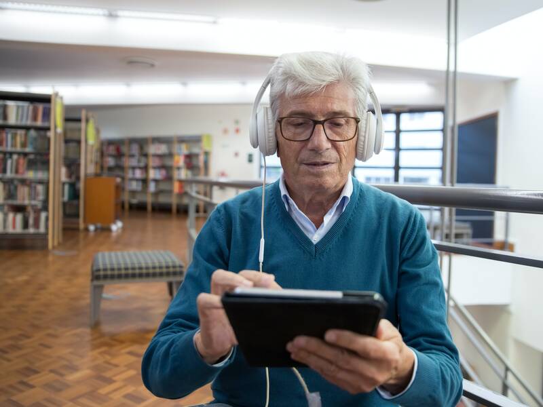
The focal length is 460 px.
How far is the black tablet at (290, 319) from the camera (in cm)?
59.9
